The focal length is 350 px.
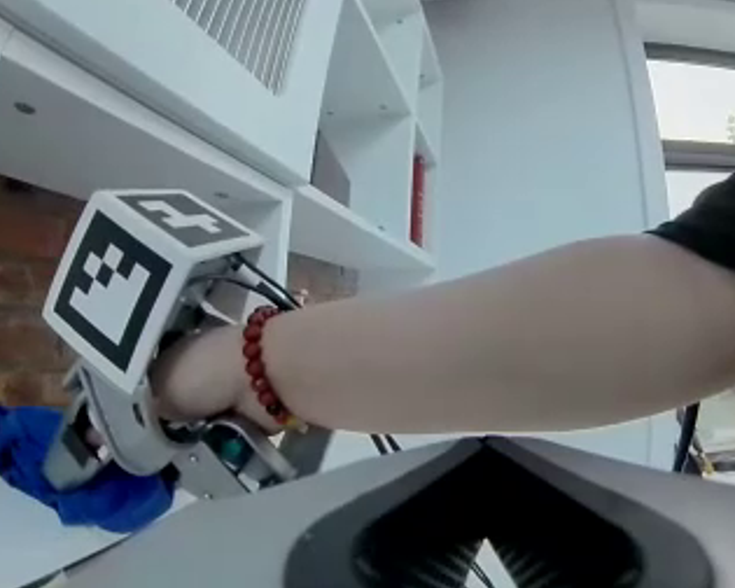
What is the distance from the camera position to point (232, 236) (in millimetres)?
182

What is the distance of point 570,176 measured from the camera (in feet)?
3.771

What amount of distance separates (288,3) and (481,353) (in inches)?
14.69

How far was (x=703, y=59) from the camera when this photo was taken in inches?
43.35

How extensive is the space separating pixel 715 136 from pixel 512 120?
114.4 centimetres

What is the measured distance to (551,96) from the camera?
118.6 centimetres

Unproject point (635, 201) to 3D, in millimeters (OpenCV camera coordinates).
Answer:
(996, -352, 1050)

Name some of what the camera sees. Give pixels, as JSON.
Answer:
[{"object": "cloth", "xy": [129, 502]}]

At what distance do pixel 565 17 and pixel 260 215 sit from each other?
1.736 m

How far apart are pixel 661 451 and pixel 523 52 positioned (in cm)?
176.3

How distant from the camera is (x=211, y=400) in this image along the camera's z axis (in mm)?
176

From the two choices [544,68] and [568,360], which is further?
[544,68]

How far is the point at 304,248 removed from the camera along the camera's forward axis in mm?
742

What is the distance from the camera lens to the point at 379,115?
30.37 inches

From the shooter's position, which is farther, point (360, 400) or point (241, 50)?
point (241, 50)

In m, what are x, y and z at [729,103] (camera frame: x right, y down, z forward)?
(1.829, -1.024, 1.066)

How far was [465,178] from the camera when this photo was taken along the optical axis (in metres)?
1.302

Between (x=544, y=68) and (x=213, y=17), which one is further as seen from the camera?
(x=544, y=68)
